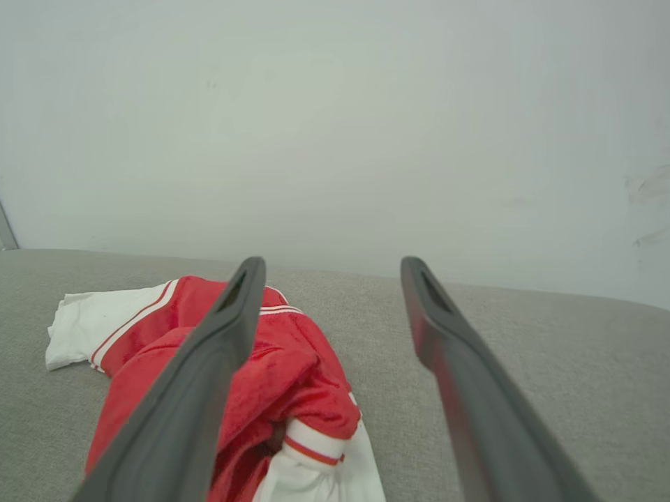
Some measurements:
Taking the garment at (x=275, y=376) as the reference, the surface at (x=594, y=240) is farther away by 387 millimetres.
Given the surface at (x=541, y=139) and the surface at (x=43, y=154), the farther one from the lens is the surface at (x=43, y=154).
Relative to the camera, the surface at (x=31, y=70) sits at a depth of 656 millimetres.
The distance between the camera and the surface at (x=35, y=445) comes out to 225 millimetres.
Measured in 3D, the distance from the surface at (x=187, y=291) to the garment at (x=275, y=376) is 241 millimetres.
The z-distance from the camera to the surface at (x=187, y=291) is 378 millimetres.
Along the camera's viewing axis, the surface at (x=184, y=140) is 647 millimetres out.
